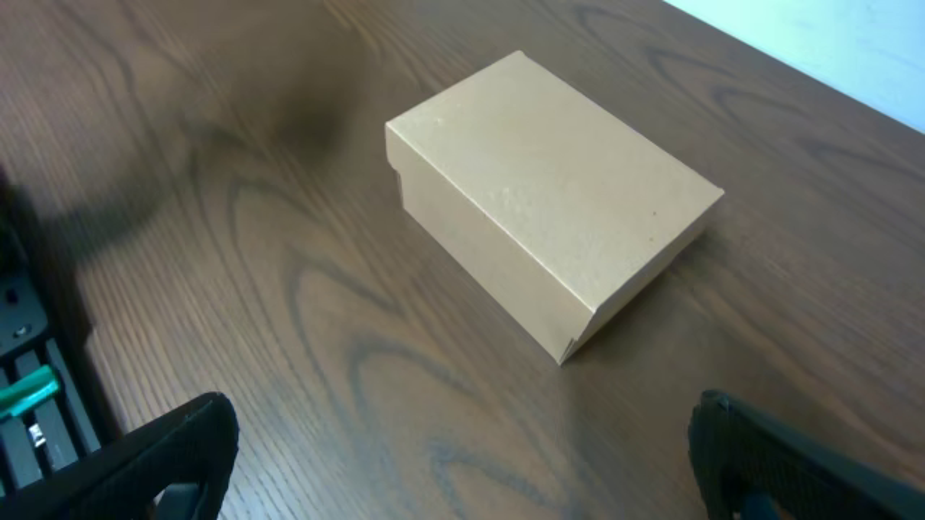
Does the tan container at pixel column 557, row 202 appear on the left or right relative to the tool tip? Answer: right
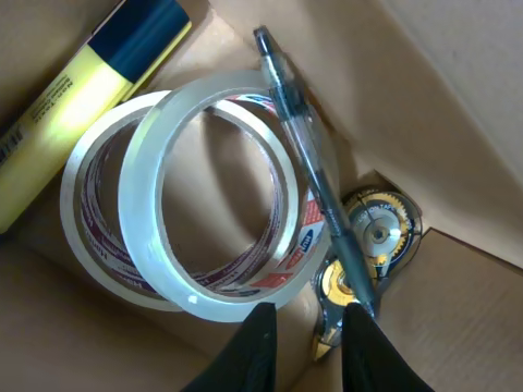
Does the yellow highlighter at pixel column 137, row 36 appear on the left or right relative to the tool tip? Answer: left
